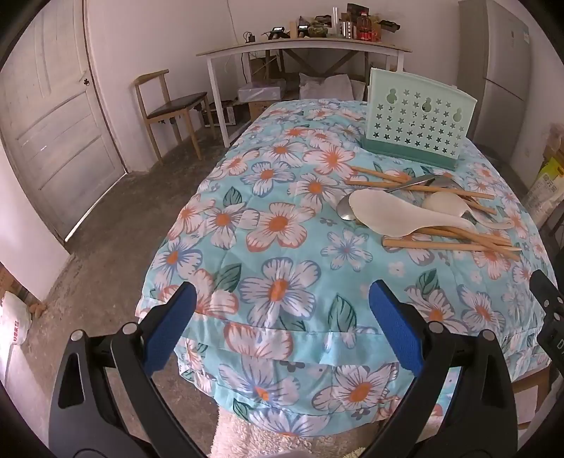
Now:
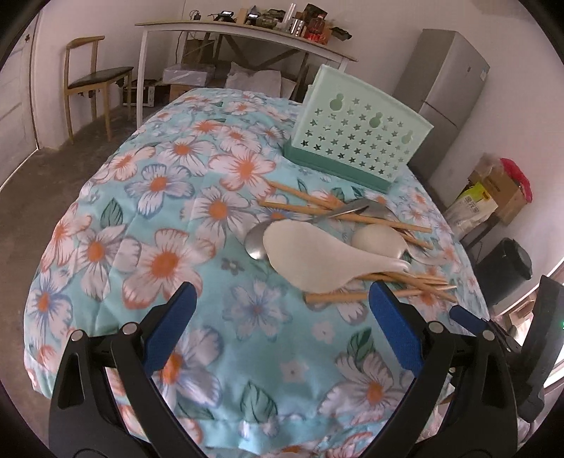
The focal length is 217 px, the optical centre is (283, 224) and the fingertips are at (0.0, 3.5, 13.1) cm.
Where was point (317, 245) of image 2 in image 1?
[390, 206]
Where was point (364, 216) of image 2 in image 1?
[430, 186]
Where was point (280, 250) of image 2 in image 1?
[362, 208]
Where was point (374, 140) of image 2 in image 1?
[431, 122]
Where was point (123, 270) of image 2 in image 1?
[246, 228]
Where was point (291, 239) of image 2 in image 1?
[369, 202]
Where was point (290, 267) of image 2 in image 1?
[370, 219]
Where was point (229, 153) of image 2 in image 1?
[317, 149]
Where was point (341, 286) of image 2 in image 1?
[410, 234]
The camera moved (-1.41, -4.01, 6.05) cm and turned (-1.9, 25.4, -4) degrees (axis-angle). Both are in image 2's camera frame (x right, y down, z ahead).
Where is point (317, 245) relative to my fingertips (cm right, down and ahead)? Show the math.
Match in image 1: (390, 206)
Lens distortion: small
With the camera's turn undone = (390, 206) rotated by (1.9, -25.4, 4) degrees = (288, 204)
Parallax in y = 204 − 245 = -41 px
Pixels from centre = 204 − 224 = -20 px
Depth = (focal length × move down − pixels from centre × move ahead) / parallax = (217 × (-4.01) − (-20) × 6.05) / (-41) = (-870.17 − (-121)) / (-41) = -749.17 / (-41) = 18.3 cm
Right of the camera = (x − centre x) × depth / focal length = (317 − 283) × 18.3 / 217 = 2.9 cm
Down from the camera = (y − centre y) × depth / focal length = (245 − 224) × 18.3 / 217 = 1.8 cm
From the fingertips = (right, down, depth) − fingertips = (2.9, 1.8, 18.3) − (0.0, 3.5, 13.1) = (2.9, -1.7, 5.2) cm
Would the fingertips close on that exact spot? no
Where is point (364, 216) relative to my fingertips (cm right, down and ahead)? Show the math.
Match in image 1: (430, 186)
Lens distortion: too large to triangulate
Depth by eye ≈ 23.6 cm
Right of the camera ≈ 9.2 cm
Down from the camera ≈ -0.9 cm
From the fingertips = (right, down, depth) − fingertips = (9.2, -0.9, 23.6) − (0.0, 3.5, 13.1) = (9.2, -4.4, 10.5) cm
Would the fingertips close on that exact spot? no
